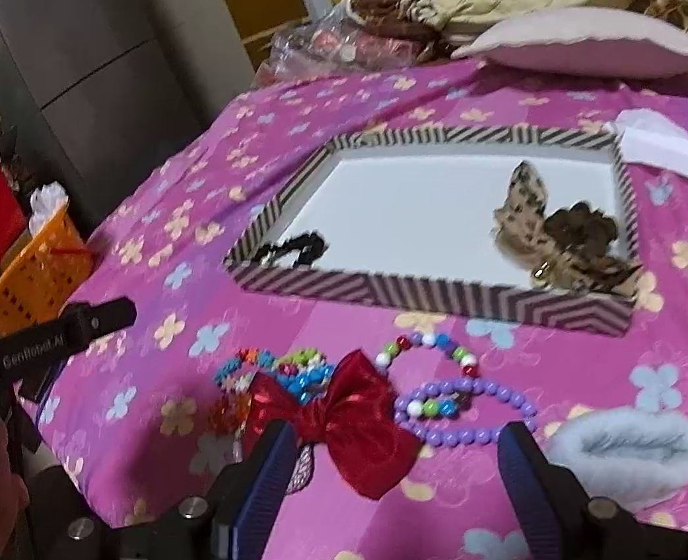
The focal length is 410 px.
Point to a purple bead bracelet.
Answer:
(471, 406)

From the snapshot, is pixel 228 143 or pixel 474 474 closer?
pixel 474 474

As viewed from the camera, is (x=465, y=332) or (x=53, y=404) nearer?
(x=465, y=332)

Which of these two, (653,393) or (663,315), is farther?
(663,315)

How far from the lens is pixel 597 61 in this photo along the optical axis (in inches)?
17.40

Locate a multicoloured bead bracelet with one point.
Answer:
(432,350)

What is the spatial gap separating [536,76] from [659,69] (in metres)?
0.209

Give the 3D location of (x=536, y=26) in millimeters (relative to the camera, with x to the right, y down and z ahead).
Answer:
(262, -381, 457)

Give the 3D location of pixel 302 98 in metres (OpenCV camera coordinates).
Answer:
(-0.098, -0.390, 0.809)

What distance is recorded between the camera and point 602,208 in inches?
11.79

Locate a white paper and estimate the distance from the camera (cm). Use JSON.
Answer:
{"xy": [662, 145], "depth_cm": 31.0}

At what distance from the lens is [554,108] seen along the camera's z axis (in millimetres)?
465

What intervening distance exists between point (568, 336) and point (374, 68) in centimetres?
87.1

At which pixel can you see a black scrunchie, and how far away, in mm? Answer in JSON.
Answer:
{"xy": [290, 249], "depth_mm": 391}

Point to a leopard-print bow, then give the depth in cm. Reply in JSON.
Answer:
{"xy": [557, 235], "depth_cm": 26.4}

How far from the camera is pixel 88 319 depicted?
0.603 feet

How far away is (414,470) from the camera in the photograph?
207 mm

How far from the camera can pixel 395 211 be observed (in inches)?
15.16

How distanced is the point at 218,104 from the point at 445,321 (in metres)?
1.825

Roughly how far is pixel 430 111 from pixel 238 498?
1.908 feet

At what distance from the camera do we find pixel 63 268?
1.733ft

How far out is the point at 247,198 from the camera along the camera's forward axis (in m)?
0.512

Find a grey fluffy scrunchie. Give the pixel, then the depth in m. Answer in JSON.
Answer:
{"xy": [630, 453], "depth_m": 0.133}
